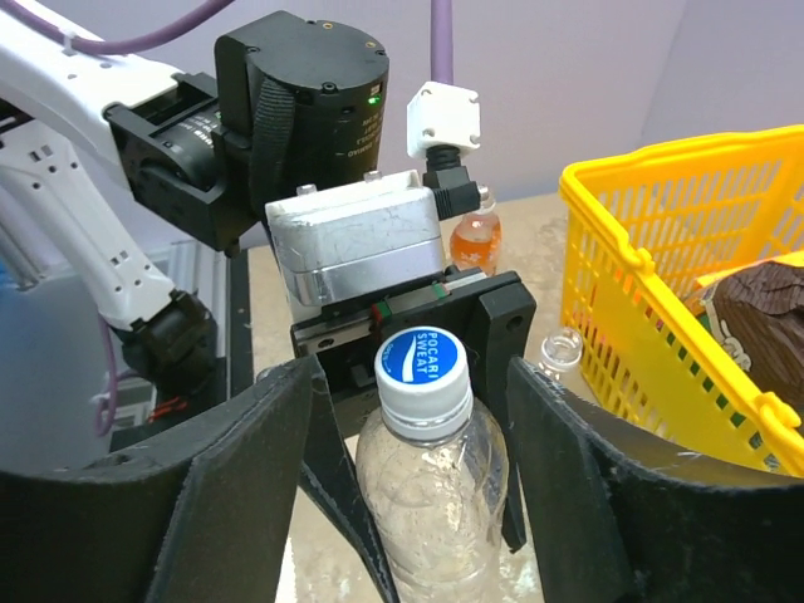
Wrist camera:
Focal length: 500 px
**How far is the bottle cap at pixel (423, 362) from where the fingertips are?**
About 0.006 meters straight-line.

